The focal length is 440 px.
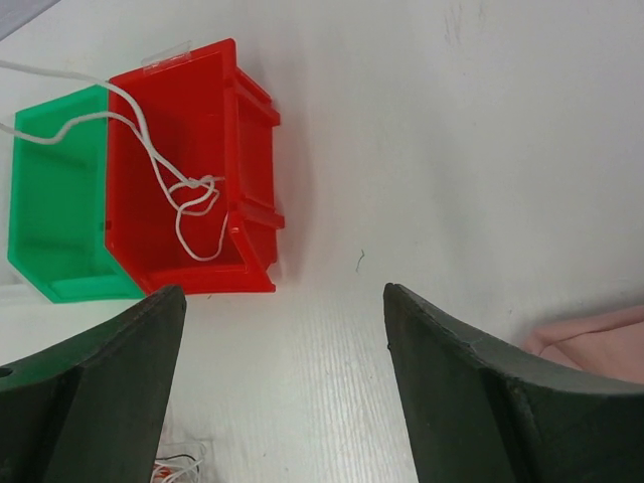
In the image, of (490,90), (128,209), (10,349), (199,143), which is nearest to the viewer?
(490,90)

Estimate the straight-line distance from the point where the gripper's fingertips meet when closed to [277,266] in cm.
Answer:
20.9

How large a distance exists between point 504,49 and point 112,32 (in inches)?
15.74

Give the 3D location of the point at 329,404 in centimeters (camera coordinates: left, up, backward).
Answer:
(-0.5, -12.2, -32.7)

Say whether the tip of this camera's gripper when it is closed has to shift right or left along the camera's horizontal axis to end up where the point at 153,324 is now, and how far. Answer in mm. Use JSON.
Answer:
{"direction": "left", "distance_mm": 30}

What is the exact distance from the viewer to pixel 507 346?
95 mm

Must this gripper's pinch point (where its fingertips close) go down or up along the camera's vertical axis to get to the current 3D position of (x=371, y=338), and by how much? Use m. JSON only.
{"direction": "down", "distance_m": 0.054}

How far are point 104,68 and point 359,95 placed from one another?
0.30 metres

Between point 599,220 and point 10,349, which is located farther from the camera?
point 10,349

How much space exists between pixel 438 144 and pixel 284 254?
0.14 metres

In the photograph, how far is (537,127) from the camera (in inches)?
11.80

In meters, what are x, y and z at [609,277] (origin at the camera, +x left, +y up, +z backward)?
(-0.172, -0.022, -0.276)

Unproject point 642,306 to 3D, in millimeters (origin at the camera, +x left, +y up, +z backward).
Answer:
(-174, -35, -251)

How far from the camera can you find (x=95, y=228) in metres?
0.44

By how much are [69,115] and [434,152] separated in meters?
0.31

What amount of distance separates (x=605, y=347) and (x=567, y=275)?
52 mm

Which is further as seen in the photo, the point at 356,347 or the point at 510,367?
the point at 356,347

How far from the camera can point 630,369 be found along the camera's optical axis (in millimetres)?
239

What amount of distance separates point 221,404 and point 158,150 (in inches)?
8.94

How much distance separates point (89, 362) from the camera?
0.257 feet

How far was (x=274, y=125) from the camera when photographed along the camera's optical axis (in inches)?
14.41

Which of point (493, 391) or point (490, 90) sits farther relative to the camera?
point (490, 90)

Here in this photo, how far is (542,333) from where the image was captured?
0.26 m

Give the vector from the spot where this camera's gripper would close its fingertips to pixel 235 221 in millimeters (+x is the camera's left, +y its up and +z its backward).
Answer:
(43, 30, -137)

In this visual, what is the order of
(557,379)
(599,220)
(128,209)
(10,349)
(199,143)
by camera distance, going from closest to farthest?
(557,379)
(599,220)
(128,209)
(199,143)
(10,349)

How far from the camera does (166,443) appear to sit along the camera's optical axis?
0.37 meters

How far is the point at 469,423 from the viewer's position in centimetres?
8.2
